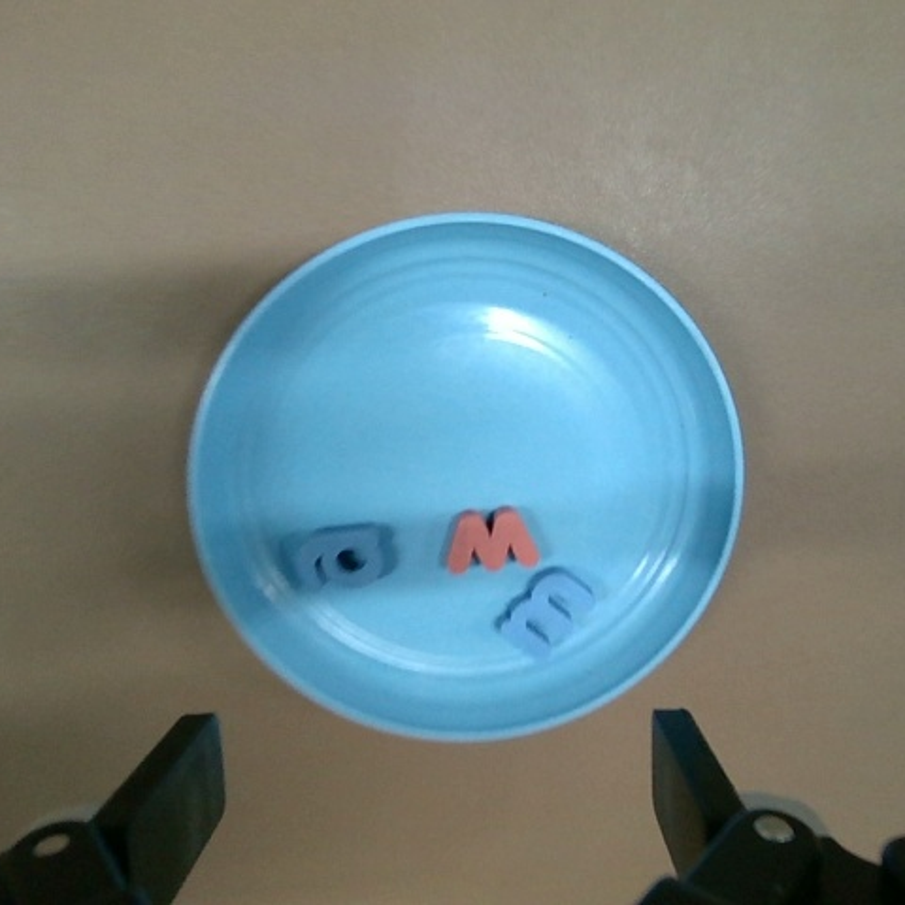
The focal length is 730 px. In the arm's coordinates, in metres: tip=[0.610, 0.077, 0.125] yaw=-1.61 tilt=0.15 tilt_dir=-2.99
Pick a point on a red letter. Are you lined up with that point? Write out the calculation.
Red letter: pixel (491, 542)
Spot straight below the gripper: (445, 527)
Error right in the image ≈ 0.017 m
Error up in the image ≈ -0.005 m
Image right, in the arm's axes = (cos(yaw), sin(yaw)) = (cos(-1.61), sin(-1.61)) = (-0.039, -0.999)
Image up, in the arm's axes = (-sin(yaw), cos(yaw)) = (0.999, -0.039)
Move = error right * image right + error up * image up = 0.017 * (-0.039, -0.999) + (-0.005) * (0.999, -0.039) = (-0.006, -0.017) m
Target = tip + move = (0.610, 0.077) + (-0.006, -0.017) = (0.604, 0.060) m
Length of the move = sqrt((-0.006)^2 + (-0.017)^2) = 0.018 m
Lined up (within 0.02 m)? 0.018 < 0.02, so yes
